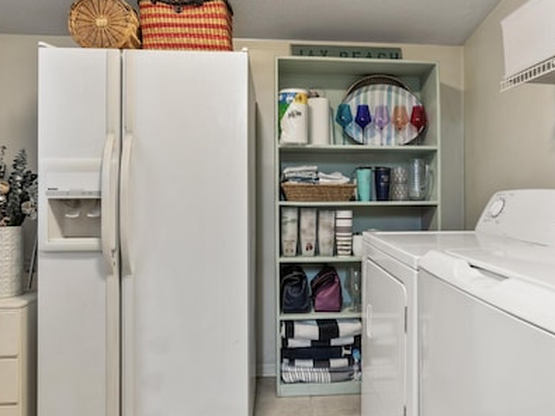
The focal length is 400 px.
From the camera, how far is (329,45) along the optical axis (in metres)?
2.54

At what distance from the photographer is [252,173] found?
6.81ft

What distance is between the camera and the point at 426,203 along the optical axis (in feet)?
7.47

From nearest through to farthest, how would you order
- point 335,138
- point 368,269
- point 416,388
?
point 416,388 < point 368,269 < point 335,138

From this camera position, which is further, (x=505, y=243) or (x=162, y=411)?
(x=162, y=411)

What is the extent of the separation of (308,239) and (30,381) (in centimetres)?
146

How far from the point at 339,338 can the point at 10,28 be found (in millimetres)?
2701

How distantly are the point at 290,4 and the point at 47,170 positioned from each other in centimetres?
144

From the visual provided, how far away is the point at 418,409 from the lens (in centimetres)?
119

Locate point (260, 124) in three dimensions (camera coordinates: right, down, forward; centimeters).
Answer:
(-10, -55, 260)

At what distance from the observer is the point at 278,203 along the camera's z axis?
7.50 ft

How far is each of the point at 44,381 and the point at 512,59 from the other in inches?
89.5

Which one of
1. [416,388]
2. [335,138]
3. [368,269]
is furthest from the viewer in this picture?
[335,138]

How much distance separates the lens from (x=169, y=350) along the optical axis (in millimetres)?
1828

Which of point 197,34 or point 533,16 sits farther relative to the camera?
point 197,34

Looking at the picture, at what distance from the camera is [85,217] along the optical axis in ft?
6.22

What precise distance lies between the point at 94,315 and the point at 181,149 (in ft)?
2.59

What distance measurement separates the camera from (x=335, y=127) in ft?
8.39

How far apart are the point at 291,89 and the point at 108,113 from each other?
1.07 meters

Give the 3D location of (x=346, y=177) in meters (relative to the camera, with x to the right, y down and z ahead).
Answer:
(0.43, -0.19, 2.42)

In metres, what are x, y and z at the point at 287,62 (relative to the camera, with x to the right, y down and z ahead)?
(0.07, -0.87, 2.32)

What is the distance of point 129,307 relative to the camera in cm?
181
